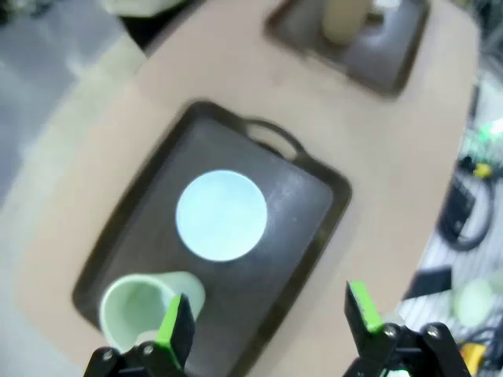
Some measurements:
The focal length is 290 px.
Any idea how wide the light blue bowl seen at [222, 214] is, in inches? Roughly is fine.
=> Just about 5 in.
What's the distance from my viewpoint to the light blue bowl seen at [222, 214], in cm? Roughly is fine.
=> Somewhere near 35 cm.
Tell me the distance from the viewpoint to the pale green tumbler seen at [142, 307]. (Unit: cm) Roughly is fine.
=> Roughly 31 cm.
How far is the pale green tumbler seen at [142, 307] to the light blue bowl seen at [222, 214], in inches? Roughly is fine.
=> Roughly 6 in.
